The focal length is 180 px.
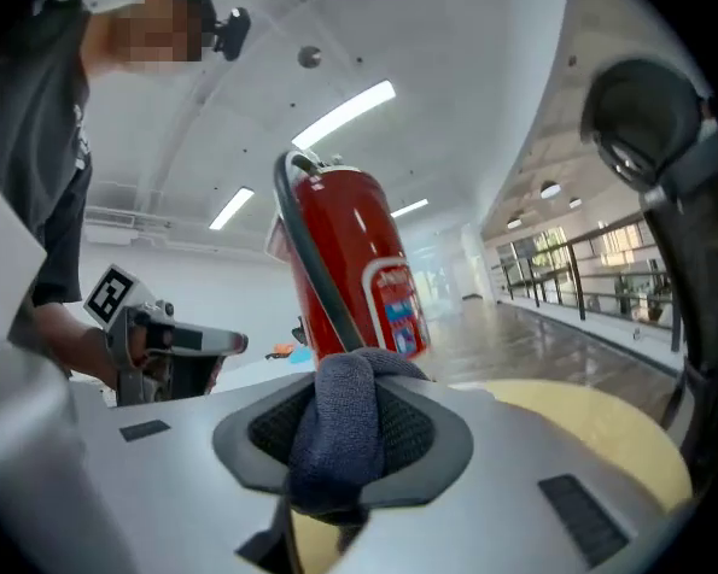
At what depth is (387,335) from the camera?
0.461 ft

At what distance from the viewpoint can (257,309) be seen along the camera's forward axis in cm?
435.9

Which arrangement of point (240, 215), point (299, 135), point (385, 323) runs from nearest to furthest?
point (385, 323) → point (299, 135) → point (240, 215)

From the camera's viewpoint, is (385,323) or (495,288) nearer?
(385,323)

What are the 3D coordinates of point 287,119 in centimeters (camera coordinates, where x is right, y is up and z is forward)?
(-100.5, 246.5, 197.7)

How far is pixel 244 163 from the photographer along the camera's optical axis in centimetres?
244.2

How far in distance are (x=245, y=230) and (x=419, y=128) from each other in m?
4.548

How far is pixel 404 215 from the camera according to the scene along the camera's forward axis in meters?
5.448

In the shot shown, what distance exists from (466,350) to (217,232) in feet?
17.349

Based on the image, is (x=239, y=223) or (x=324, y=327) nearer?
(x=324, y=327)

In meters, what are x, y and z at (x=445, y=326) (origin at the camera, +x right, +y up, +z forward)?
(1.975, -0.890, 3.921)

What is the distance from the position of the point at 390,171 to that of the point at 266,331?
16.891ft

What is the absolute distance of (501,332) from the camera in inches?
94.08

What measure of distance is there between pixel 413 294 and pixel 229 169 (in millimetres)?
3830

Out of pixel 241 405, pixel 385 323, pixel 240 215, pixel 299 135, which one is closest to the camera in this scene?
pixel 241 405

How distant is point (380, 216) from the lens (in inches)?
6.49

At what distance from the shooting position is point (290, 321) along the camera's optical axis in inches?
204.84

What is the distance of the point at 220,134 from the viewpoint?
1717mm

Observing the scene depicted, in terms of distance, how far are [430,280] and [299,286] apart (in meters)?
5.483

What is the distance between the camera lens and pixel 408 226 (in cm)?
543.3

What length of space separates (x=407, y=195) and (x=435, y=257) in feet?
6.456

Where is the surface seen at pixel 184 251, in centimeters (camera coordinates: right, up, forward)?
(-380.8, 77.2, 294.8)

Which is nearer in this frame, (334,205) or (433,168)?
(334,205)
